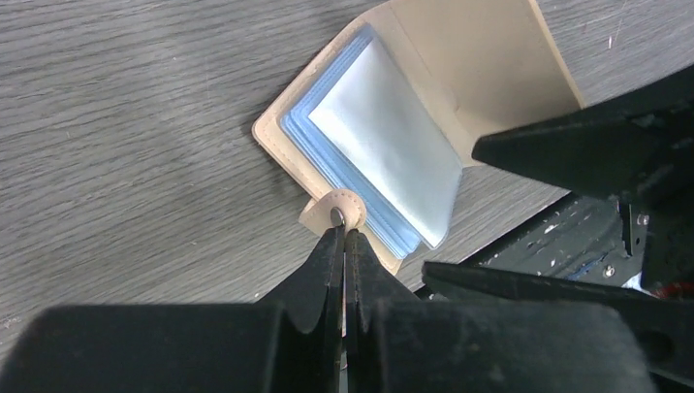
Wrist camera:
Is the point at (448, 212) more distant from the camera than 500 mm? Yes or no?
no
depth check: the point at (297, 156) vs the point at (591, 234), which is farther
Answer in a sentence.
The point at (591, 234) is further away.
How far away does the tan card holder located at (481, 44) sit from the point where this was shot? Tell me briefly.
Approximately 170 mm.
